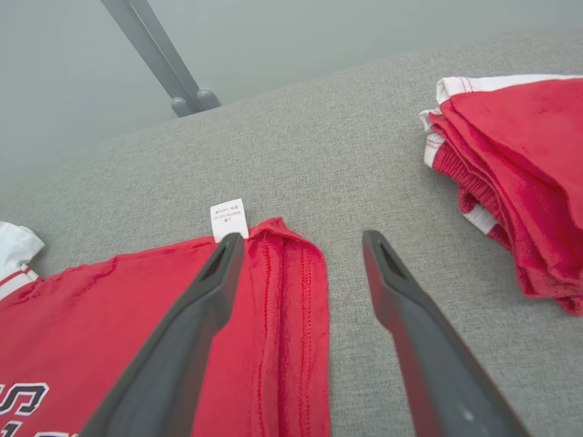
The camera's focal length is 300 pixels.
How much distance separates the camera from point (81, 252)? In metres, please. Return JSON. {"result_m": 0.286}
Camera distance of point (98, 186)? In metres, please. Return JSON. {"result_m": 0.342}
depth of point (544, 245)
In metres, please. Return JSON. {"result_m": 0.137}
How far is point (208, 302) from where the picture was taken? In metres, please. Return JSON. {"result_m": 0.077}
